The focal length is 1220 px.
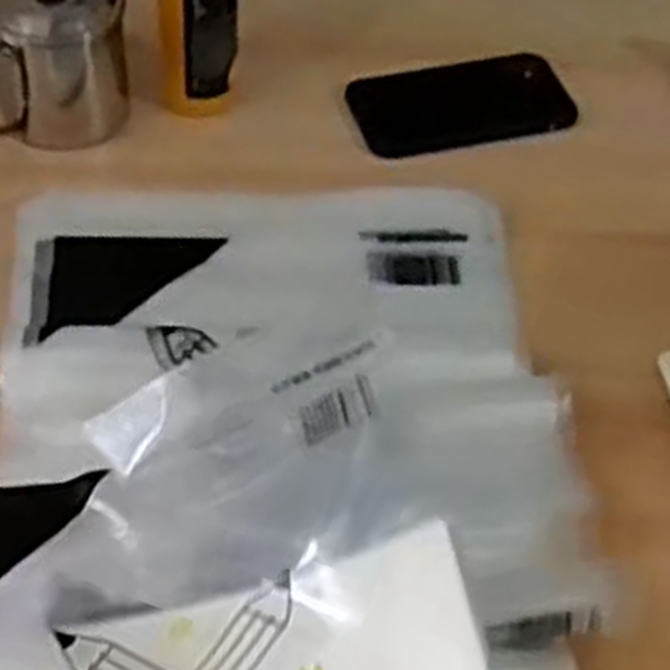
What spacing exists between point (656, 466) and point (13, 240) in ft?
1.30

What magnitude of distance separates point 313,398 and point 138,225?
219 mm

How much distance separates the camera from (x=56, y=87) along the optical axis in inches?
31.04

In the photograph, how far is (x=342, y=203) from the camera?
779 mm

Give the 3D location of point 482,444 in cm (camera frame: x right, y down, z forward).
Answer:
(7.8, 5.8, 65.1)

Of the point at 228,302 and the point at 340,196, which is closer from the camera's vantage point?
the point at 228,302

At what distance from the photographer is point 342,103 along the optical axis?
845 mm

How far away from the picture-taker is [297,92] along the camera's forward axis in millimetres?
852

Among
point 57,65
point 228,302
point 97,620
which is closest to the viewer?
point 97,620

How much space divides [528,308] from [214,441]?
0.779 feet

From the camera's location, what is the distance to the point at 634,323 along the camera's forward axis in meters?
0.73

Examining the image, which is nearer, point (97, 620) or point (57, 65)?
point (97, 620)

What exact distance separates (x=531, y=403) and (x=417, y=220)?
0.16 metres

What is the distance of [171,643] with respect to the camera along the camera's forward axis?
1.790 ft

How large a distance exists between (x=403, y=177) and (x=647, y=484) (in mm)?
260

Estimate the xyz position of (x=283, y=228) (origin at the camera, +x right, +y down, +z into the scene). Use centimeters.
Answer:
(-3.2, -6.5, 75.7)

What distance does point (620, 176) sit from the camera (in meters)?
0.81

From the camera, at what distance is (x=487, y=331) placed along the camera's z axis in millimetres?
704

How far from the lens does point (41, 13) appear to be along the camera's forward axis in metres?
0.76

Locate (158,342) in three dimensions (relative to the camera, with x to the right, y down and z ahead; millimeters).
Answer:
(-98, 4, 676)

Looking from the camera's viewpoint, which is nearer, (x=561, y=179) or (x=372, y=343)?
(x=372, y=343)

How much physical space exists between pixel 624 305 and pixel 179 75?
320 millimetres

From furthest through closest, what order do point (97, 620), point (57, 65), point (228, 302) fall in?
point (57, 65) → point (228, 302) → point (97, 620)
